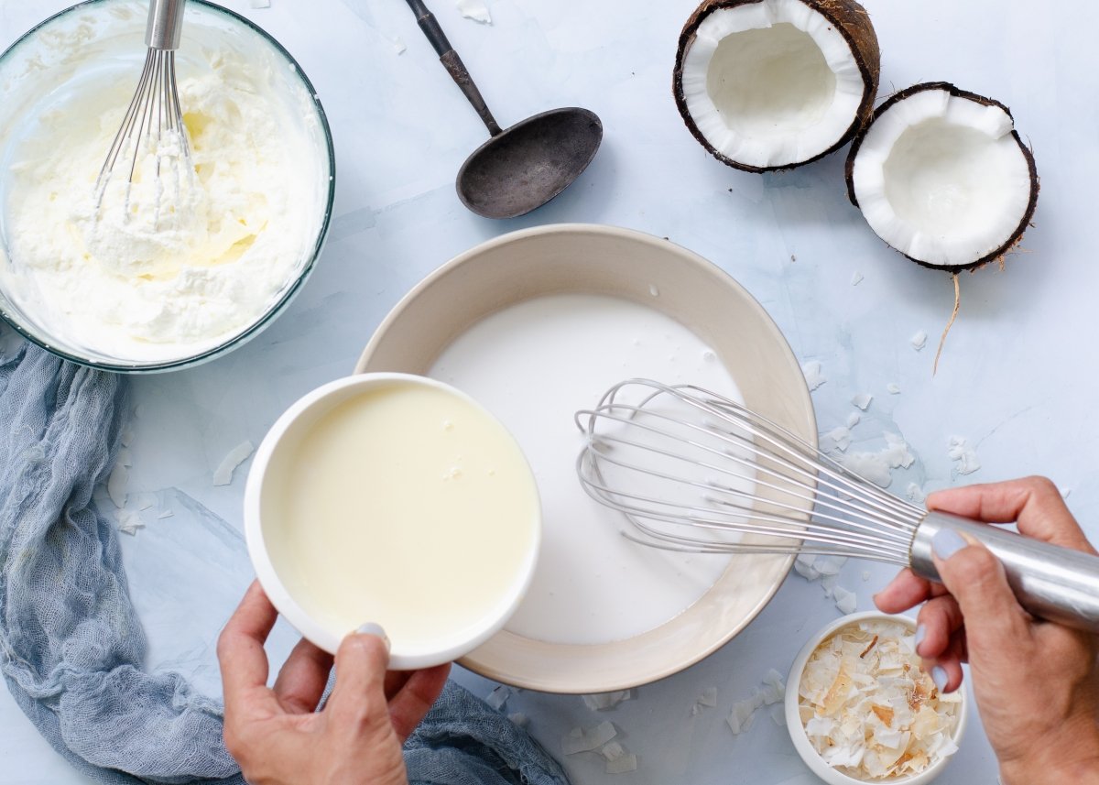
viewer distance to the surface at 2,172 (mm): 867
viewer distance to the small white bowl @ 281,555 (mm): 730
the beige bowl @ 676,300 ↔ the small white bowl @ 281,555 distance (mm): 271
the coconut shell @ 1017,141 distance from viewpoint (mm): 842
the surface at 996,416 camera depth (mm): 879
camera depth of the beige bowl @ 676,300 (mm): 837
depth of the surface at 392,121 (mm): 892
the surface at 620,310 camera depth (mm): 854
